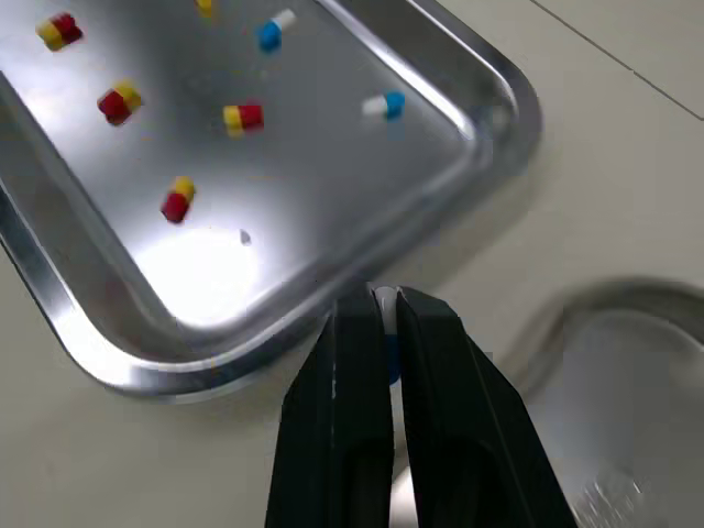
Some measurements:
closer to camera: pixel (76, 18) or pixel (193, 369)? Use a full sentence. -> Between pixel (76, 18) and pixel (193, 369), the lens is nearest to pixel (193, 369).
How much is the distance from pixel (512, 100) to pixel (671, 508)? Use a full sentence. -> Taking depth into account, pixel (512, 100) and pixel (671, 508) are 16.8 centimeters apart.
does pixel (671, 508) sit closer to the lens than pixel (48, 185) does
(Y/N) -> Y
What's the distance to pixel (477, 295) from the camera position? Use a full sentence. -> The distance between the lens and pixel (477, 295) is 17.4 centimeters.
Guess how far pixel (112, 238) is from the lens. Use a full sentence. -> The depth of pixel (112, 238) is 17.6 centimeters.
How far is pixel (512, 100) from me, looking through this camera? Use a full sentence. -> Pixel (512, 100) is at a depth of 19.1 centimeters.
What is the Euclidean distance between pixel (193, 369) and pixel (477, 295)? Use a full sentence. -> The distance from pixel (193, 369) to pixel (477, 295) is 11.0 centimeters.
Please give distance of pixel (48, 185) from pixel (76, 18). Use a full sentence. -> Pixel (48, 185) and pixel (76, 18) are 11.1 centimeters apart.
